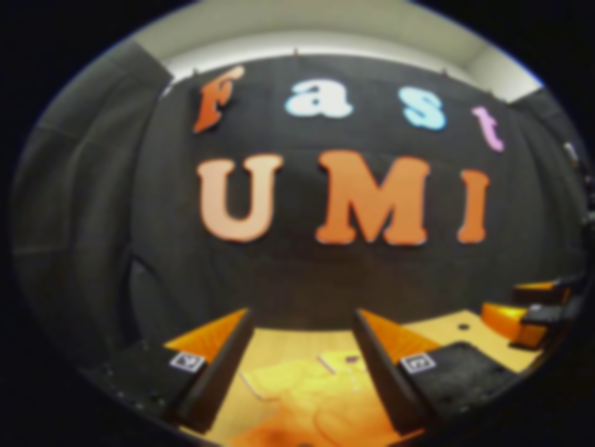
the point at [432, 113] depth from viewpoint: 51.6 cm
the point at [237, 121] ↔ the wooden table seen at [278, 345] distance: 87.1 cm
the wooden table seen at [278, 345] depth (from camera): 52.8 cm
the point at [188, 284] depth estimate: 62.0 cm
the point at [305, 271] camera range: 61.9 cm
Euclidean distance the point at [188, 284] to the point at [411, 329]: 86.8 cm
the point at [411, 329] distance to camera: 57.0 cm
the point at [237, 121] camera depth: 60.0 cm
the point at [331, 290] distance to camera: 62.0 cm
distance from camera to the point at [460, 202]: 53.7 cm
